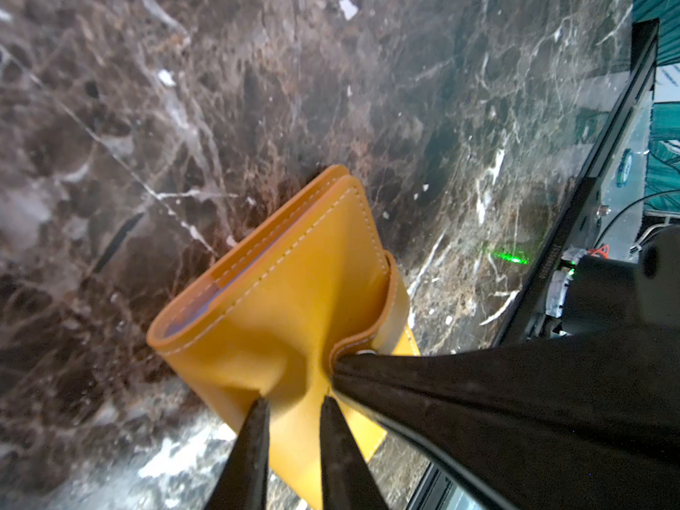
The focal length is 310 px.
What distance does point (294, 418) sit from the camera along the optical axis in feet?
0.336

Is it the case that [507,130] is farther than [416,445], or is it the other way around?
[507,130]

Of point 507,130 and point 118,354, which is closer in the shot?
point 118,354

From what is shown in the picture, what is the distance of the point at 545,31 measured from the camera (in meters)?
0.205

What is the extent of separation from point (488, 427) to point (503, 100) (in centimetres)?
17.3

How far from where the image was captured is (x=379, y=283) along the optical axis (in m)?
0.117

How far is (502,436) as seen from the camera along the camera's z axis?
7.3 cm

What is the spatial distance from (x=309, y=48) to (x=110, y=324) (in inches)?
3.72

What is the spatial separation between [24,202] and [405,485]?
23.0 centimetres

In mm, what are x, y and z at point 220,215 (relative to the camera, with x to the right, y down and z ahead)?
(-35, -11, 86)

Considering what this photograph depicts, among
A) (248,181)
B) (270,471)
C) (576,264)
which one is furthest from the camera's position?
(576,264)

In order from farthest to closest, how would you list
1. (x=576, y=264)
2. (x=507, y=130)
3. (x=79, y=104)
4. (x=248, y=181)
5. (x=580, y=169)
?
(x=580, y=169), (x=576, y=264), (x=507, y=130), (x=248, y=181), (x=79, y=104)

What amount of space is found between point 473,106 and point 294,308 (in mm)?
141

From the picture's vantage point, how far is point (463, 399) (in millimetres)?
81

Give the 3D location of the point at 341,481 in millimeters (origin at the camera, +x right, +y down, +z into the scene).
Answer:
(0, 43, 67)

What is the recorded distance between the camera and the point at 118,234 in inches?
2.71

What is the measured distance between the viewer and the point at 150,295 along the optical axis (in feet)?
0.253

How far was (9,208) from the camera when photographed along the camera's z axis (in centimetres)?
5.4

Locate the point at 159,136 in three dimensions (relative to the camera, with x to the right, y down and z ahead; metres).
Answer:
(-0.045, -0.028, 0.070)

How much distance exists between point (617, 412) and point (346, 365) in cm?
6.0

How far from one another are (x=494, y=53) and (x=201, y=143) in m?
0.165

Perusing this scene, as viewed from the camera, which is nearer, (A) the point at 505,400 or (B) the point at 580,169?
(A) the point at 505,400

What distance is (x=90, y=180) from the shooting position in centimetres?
6.2
